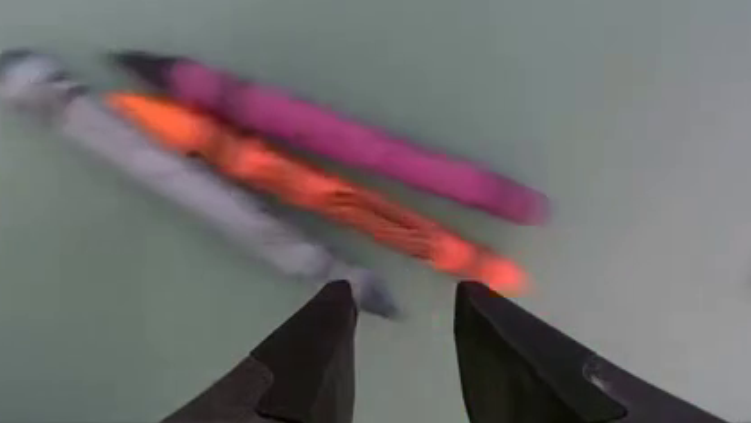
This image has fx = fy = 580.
To bring the jaws onto the purple crayon seen at 251,104 vertically in the wrist view, the gripper should travel 3 cm up.
In the gripper's forward direction, the gap from the tips to the orange crayon seen at 189,131 measures 3 cm.
The distance between the camera and the purple crayon seen at 251,104 comes out to 13 cm.
